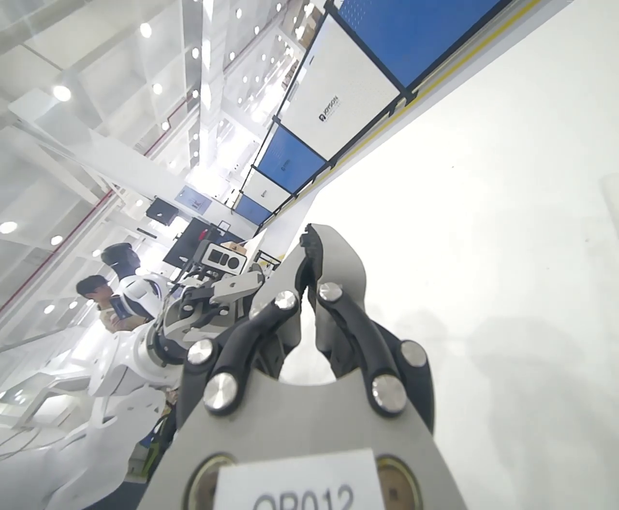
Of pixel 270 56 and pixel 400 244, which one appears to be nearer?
pixel 400 244

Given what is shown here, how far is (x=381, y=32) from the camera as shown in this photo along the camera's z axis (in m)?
1.86

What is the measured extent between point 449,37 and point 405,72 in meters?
0.38

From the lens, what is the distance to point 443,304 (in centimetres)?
21.6

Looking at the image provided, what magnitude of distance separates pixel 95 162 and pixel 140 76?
90.58 inches

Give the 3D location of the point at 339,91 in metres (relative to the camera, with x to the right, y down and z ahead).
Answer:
(0.290, -1.683, 2.411)

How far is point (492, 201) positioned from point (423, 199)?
10.0cm

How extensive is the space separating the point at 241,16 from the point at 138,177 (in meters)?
5.01

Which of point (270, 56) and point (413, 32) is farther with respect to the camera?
point (270, 56)

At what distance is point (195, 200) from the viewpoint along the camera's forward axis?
550.4 cm

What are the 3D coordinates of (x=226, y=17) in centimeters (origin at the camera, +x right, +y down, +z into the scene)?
(-223.1, -573.7, 549.1)

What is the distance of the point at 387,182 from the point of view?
440mm

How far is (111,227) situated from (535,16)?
26.820 ft

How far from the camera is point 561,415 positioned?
0.403 ft

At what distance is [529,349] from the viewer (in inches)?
5.84

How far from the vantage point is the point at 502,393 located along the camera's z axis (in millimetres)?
148

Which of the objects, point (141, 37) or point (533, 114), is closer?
point (533, 114)

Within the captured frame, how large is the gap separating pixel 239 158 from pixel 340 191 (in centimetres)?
657.5

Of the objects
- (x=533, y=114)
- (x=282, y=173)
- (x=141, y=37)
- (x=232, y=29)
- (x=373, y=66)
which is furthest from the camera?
(x=232, y=29)

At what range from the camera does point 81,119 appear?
4573mm

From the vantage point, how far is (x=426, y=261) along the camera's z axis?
10.26 inches

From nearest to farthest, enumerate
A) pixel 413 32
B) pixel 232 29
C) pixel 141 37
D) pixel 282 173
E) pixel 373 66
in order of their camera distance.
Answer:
pixel 413 32 < pixel 373 66 < pixel 282 173 < pixel 141 37 < pixel 232 29

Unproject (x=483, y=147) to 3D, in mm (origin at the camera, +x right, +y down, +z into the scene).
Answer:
(220, -124, 283)
